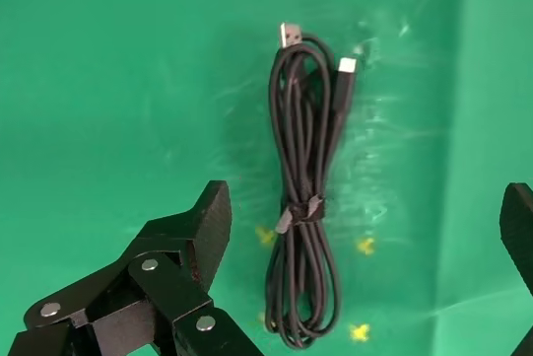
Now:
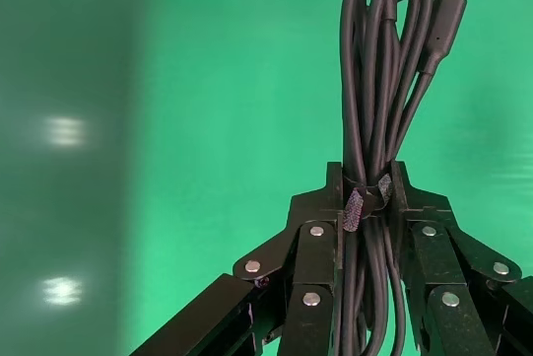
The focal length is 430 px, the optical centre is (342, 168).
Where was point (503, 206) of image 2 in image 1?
hidden
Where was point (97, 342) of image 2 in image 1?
out of view
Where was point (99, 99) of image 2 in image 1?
out of view
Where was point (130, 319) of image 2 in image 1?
out of view
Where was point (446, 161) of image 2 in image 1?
[114, 202]
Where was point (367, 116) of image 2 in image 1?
moved
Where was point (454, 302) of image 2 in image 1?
on the gripper
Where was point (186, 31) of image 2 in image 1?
out of view
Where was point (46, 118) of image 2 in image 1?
out of view
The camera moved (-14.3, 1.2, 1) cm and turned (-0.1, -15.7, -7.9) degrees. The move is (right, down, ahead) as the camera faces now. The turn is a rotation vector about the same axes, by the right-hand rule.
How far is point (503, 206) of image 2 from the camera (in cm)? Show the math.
In image 1: hidden, so can't triangulate
Depth ~ 29.1 cm
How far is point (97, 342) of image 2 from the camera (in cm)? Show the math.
In image 1: out of view, so can't triangulate
Depth ~ 45.2 cm
